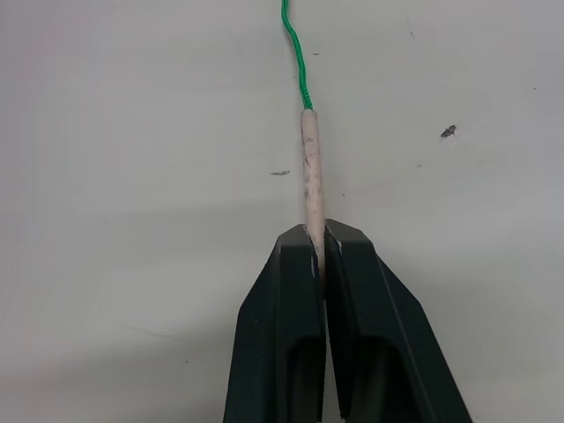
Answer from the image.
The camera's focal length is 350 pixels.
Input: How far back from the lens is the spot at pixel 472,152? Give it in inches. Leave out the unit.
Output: 4.6
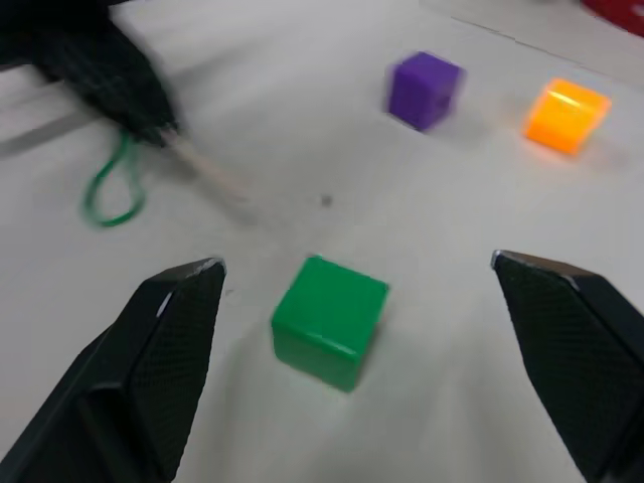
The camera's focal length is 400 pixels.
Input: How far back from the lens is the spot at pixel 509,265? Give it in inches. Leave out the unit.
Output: 3.8
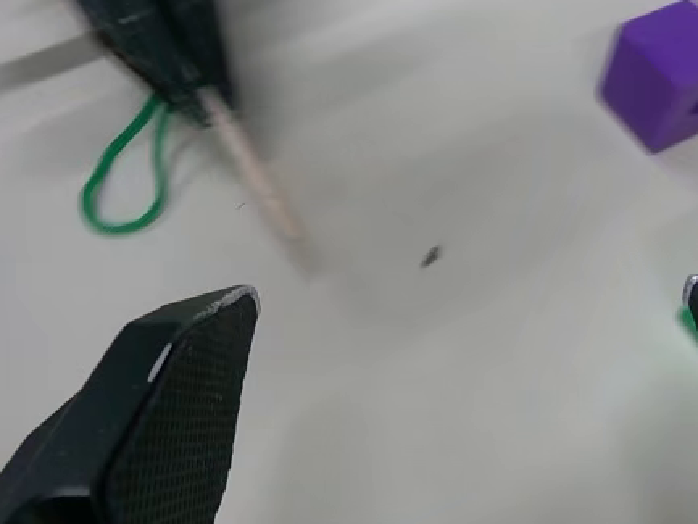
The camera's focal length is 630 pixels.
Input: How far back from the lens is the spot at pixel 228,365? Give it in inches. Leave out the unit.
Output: 3.6
